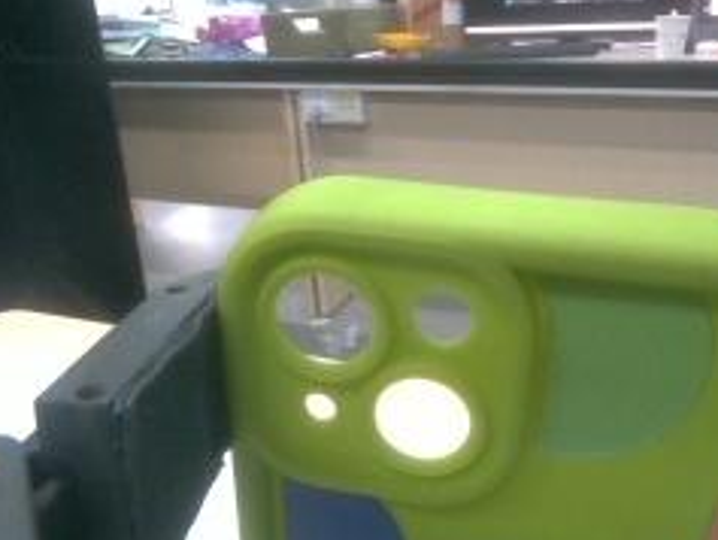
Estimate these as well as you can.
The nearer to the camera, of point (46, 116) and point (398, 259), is point (398, 259).
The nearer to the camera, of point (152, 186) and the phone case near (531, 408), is the phone case near (531, 408).
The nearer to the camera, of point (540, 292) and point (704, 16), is point (540, 292).
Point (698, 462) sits 3.2 in from the camera.
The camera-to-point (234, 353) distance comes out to 3.6 in.
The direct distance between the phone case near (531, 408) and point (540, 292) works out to 0.6 in.
